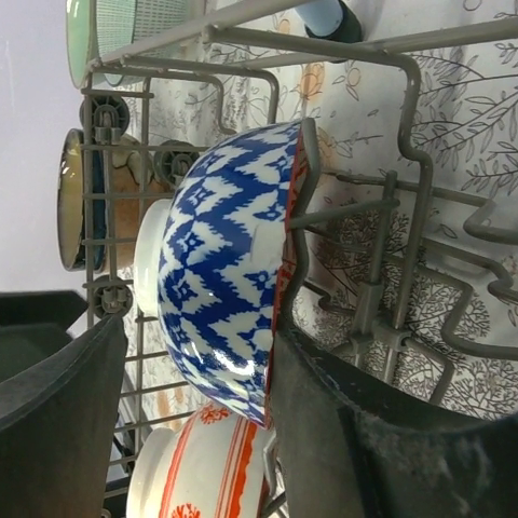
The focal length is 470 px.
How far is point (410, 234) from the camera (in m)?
0.173
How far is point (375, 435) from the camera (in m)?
0.055
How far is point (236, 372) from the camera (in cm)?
13.6
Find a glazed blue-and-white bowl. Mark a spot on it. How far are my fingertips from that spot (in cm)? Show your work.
Where the fingertips would meet: at (194, 321), depth ≈ 14.9 cm
Glazed blue-and-white bowl: at (221, 259), depth ≈ 13.2 cm
Forward = object depth - fingertip depth = 13.2 - 14.9 = -1.7 cm
Right of the fingertips ≈ 0.8 cm
Down from the fingertips ≈ -2.0 cm
Total distance = √(forward² + right² + down²) = √((-1.7)² + 0.8² + (-2.0)²) = 2.7 cm
